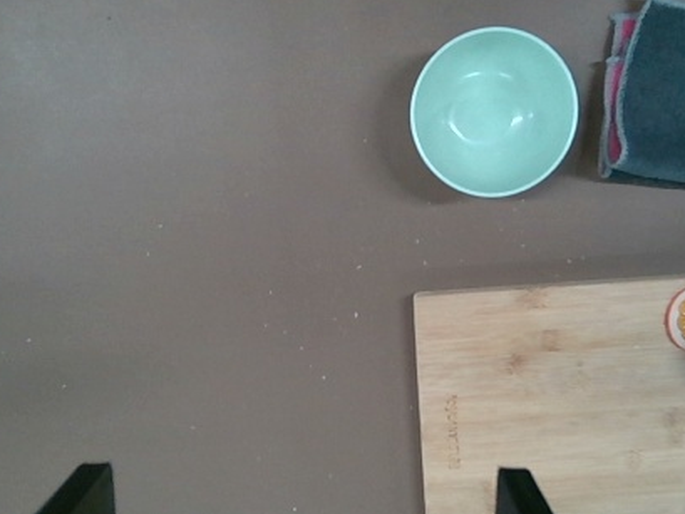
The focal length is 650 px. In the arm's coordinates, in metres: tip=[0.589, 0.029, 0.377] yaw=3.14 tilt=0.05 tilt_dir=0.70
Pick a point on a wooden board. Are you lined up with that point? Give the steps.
Wooden board: pixel (563, 382)
Where the gripper would land: (354, 250)
Offset right in the image ≈ 0.173 m
Offset up in the image ≈ -0.112 m
Image right, in the arm's axes = (cos(yaw), sin(yaw)) = (cos(3.14), sin(3.14)) = (-1.000, 0.002)
Image up, in the arm's axes = (-sin(yaw), cos(yaw)) = (-0.002, -1.000)
Move = offset right × image right + offset up × image up = 0.173 × (-1.000, 0.002) + (-0.112) × (-0.002, -1.000) = (-0.173, 0.112) m
New position = tip + move = (0.589, 0.029) + (-0.173, 0.112) = (0.416, 0.141) m
Length of the move = √((-0.173)² + 0.112²) = 0.206 m
Lined up (within 0.02 m)? 0.206 ≥ 0.02, so no
